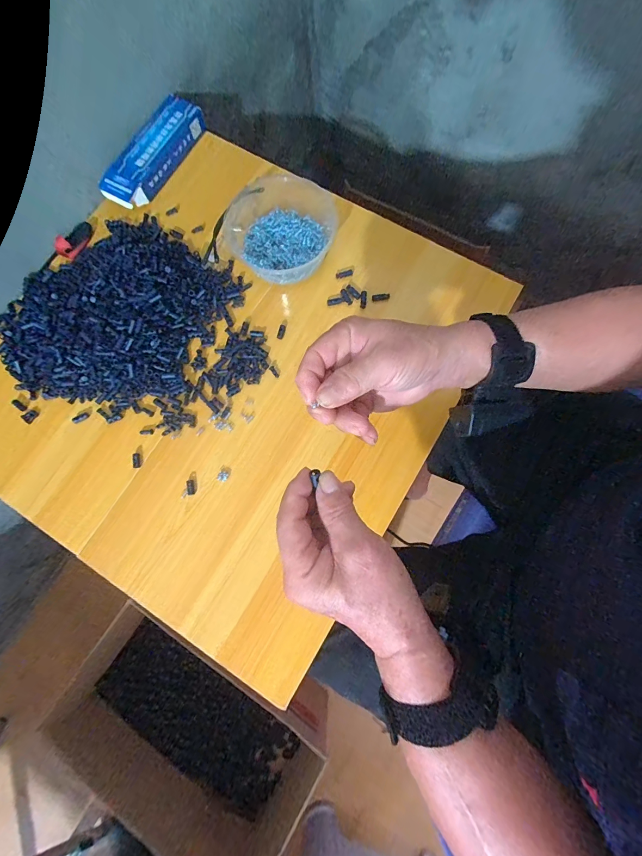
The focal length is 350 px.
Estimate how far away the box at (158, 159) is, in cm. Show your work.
Edge pixels: (193, 104), (114, 202)
Real size parallel to the image plane ≈ 17.8 cm
Apparent size = √((193 - 114)² + (202 - 104)²) = 126 px
Distance from the camera = focal length × real size / apparent size = 350 × 17.8 / 126 = 49.4 cm
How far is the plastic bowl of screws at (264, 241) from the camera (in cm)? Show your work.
Edge pixels: (309, 180), (255, 274)
Real size parallel to the image plane ≈ 14.5 cm
Apparent size = √((309 - 255)² + (274 - 180)²) = 108 px
Distance from the camera = focal length × real size / apparent size = 350 × 14.5 / 108 = 47.0 cm
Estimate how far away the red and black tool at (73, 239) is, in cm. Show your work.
Edge pixels: (56, 255), (89, 223)
Real size parallel to the image plane ≈ 6.3 cm
Apparent size = √((89 - 56)² + (255 - 223)²) = 46 px
Distance from the camera = focal length × real size / apparent size = 350 × 6.3 / 46 = 47.9 cm
